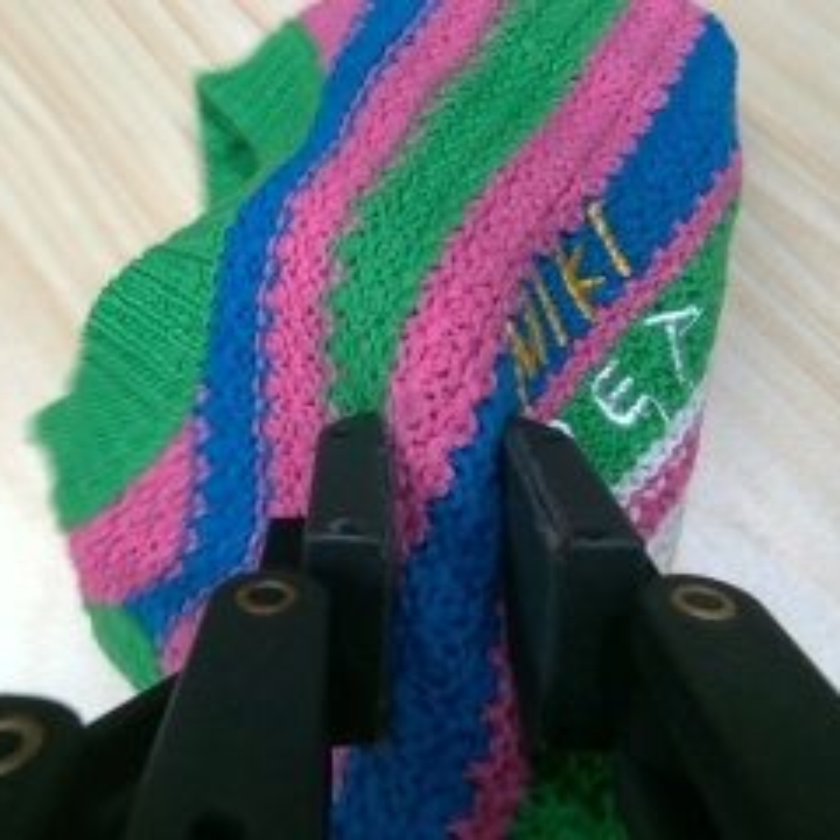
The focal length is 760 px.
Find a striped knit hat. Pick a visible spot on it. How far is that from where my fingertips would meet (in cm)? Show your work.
Where the fingertips would meet: at (423, 464), depth ~ 11.2 cm
Striped knit hat: at (460, 264), depth ~ 10.6 cm
Forward = object depth - fingertip depth = 10.6 - 11.2 = -0.6 cm
Right of the fingertips ~ 0.5 cm
Down from the fingertips ~ -2.8 cm
Straight-line distance = sqrt(forward**2 + right**2 + down**2) = sqrt((-0.6)**2 + 0.5**2 + (-2.8)**2) = 2.9 cm
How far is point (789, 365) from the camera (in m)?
0.156
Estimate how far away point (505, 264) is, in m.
0.104
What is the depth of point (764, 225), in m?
0.164
